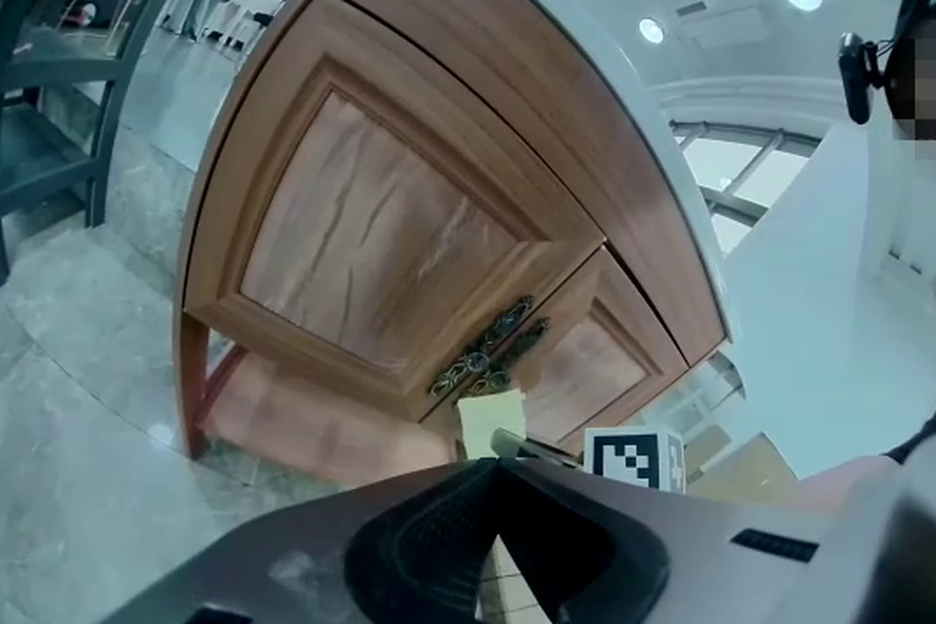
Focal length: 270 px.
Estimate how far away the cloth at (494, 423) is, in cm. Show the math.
True size: about 7.5 cm
Endpoints: (462, 429), (524, 418)
Apparent size = sqrt((524 - 462)^2 + (429 - 418)^2) = 63 px
Distance from the camera = focal length * true size / apparent size = 270 * 7.5 / 63 = 32.1 cm
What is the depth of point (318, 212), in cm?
16.2
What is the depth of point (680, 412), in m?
1.684
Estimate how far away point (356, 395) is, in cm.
25.5
